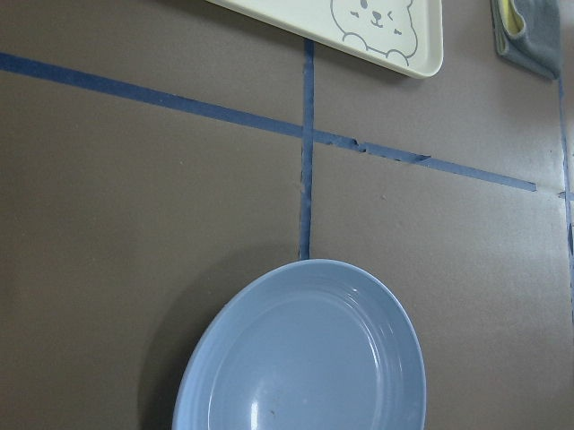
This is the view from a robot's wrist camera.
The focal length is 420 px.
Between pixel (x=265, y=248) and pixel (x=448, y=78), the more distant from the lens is pixel (x=448, y=78).
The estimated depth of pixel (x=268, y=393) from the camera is 28.2 centimeters.
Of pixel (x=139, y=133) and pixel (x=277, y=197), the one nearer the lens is pixel (x=139, y=133).
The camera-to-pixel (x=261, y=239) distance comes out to 29.7 centimeters.
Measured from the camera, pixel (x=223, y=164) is 28.8 centimeters away.
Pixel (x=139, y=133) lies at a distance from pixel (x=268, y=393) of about 19.0 centimeters.
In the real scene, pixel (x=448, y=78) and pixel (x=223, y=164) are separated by 26.9 centimeters, point to point.
